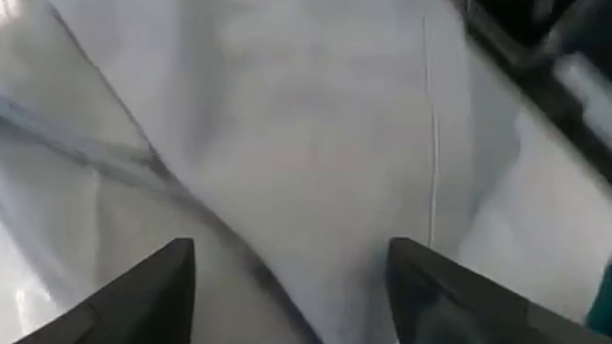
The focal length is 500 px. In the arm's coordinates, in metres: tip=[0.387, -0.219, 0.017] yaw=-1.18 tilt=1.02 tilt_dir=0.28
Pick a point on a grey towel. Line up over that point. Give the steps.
Grey towel: pixel (264, 110)
Going straight down, the gripper lands at: (283, 294)
Error right in the image ≈ -0.004 m
Error up in the image ≈ 0.056 m
Image right, in the arm's axes = (cos(yaw), sin(yaw)) = (cos(-1.18), sin(-1.18)) = (0.381, -0.925)
Image up, in the arm's axes = (-sin(yaw), cos(yaw)) = (0.925, 0.381)
Move = error right × image right + error up × image up = -0.004 × (0.381, -0.925) + 0.056 × (0.925, 0.381) = (0.050, 0.025) m
New position = tip + move = (0.387, -0.219) + (0.050, 0.025) = (0.437, -0.194) m
Length of the move = √(0.050² + 0.025²) = 0.056 m
Lined up before the move (within 0.02 m)? 0.056 ≥ 0.02, so no
